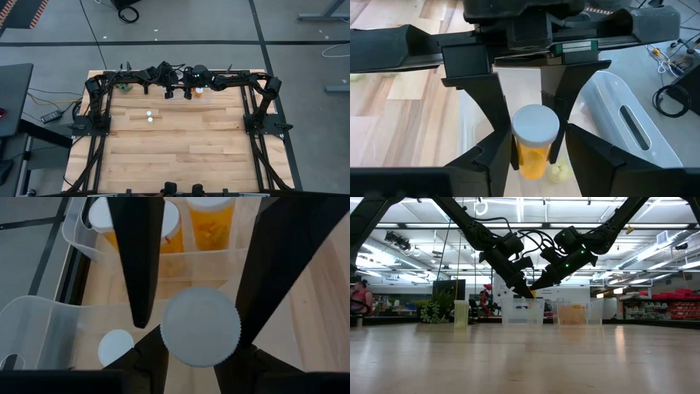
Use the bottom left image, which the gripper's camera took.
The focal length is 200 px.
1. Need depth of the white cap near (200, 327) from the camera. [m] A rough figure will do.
0.06
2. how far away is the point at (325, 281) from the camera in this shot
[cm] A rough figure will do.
19
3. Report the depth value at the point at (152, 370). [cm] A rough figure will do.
6
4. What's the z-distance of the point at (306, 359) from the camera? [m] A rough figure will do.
0.17
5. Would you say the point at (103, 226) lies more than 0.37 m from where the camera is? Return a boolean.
false
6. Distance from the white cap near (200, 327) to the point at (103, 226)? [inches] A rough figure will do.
6
